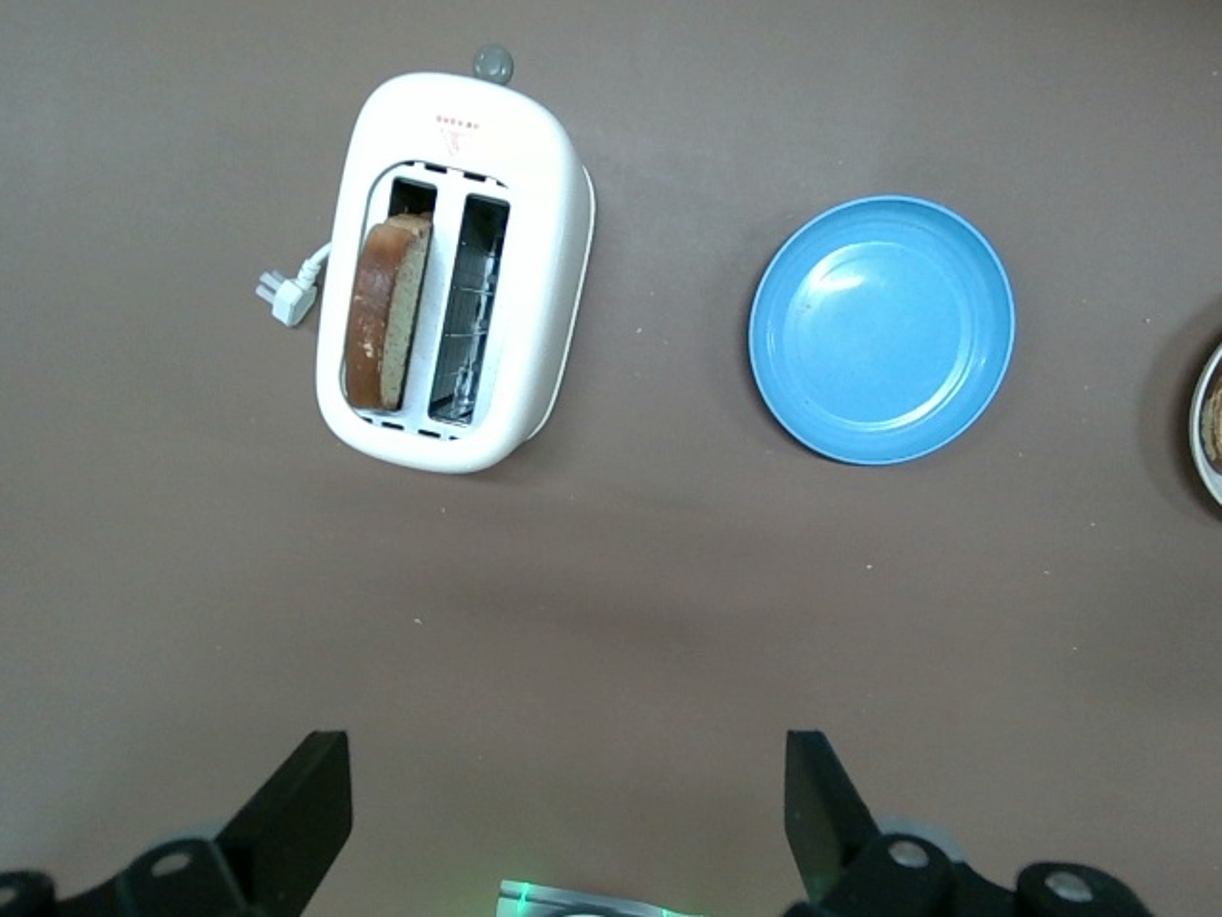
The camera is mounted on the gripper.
Question: the blue plate at [884, 304], width
Roughly is fine.
Answer: 197 millimetres.

Question: Which sits further from the lens, the blue plate at [884, 304] or the toaster at [461, 151]?
Answer: The blue plate.

Question: Distance from the blue plate at [884, 304] to the toaster at [461, 151]? Roughly is fine.
Answer: 332 millimetres.

